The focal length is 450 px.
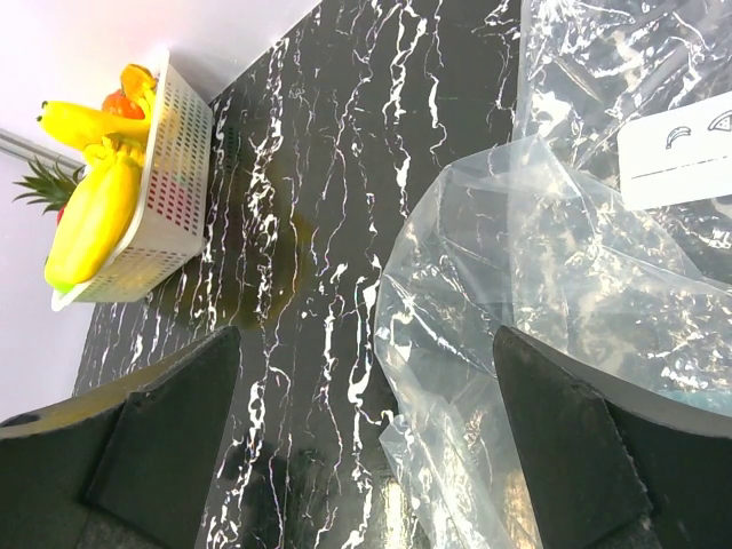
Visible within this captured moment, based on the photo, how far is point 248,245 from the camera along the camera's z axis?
52.1 cm

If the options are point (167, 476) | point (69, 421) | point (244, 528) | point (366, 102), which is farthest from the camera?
point (366, 102)

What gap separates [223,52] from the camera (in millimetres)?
673

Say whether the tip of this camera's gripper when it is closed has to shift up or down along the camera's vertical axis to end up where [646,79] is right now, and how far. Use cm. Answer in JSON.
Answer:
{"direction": "up", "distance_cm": 14.0}

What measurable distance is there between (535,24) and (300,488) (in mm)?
404

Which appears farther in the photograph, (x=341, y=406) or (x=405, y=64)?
(x=405, y=64)

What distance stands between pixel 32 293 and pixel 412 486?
2.681ft

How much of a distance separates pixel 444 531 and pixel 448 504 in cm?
1.5

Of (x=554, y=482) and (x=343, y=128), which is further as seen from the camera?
(x=343, y=128)

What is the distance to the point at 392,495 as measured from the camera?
296 millimetres

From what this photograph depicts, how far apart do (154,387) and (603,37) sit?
0.340 meters

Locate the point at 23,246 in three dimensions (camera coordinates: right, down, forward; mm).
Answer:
(-628, -60, 801)

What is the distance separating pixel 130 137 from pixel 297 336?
0.356 meters

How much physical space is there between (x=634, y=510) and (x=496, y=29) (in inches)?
15.13

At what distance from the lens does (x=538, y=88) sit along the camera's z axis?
31.9 cm

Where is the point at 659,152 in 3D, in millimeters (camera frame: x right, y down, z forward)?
(120, -53, 184)

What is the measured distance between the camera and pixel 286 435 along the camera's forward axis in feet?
1.251

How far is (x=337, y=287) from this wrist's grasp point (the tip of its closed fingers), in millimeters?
248

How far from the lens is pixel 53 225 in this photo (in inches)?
33.30

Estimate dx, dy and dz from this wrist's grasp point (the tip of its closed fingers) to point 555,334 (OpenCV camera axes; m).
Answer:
(0.107, 0.012, 0.105)

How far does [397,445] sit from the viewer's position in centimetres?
30.6

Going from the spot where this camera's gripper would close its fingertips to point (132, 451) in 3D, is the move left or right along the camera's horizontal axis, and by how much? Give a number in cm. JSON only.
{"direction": "left", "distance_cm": 4.3}

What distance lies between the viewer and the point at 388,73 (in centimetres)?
44.4

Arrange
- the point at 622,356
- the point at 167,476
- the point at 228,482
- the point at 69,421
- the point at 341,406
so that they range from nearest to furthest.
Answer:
the point at 69,421
the point at 167,476
the point at 622,356
the point at 341,406
the point at 228,482

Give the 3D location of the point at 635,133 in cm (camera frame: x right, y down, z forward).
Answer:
(11.4, -6.3, 19.1)

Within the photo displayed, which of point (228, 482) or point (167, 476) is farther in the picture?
point (228, 482)

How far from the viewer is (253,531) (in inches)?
14.69
